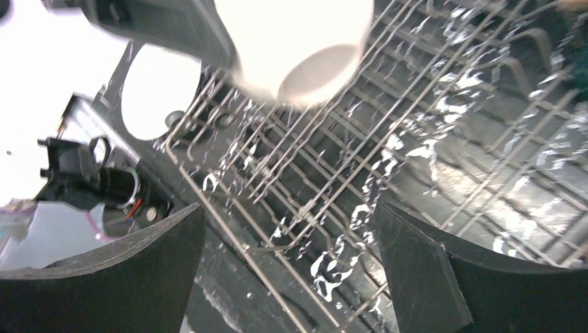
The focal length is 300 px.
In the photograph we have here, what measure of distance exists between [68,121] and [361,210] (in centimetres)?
68.4

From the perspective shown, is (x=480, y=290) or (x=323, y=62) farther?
(x=323, y=62)

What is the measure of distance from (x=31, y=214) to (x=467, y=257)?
34.03 inches

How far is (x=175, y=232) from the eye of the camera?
0.110m

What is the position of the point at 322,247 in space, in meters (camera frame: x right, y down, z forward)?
(0.031, 0.089, 0.344)

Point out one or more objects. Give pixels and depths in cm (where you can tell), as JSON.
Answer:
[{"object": "rack wires", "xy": [333, 188]}, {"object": "bowl", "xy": [305, 49], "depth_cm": 13.2}]

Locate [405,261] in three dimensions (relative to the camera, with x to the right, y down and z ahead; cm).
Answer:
(4.0, 3.3, 10.7)

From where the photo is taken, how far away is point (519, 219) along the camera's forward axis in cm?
26.4

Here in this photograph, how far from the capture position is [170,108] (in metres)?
0.495

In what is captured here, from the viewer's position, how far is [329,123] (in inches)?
14.46

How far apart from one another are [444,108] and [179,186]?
1.263ft

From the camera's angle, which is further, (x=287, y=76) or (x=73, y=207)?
(x=73, y=207)

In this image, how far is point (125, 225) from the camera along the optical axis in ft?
1.666

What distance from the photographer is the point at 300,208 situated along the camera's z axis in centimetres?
36.3

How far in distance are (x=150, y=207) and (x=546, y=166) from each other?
20.06 inches

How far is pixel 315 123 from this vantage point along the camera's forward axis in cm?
37.7

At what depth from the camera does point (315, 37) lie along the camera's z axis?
0.131 metres

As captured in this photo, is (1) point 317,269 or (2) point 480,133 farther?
(1) point 317,269
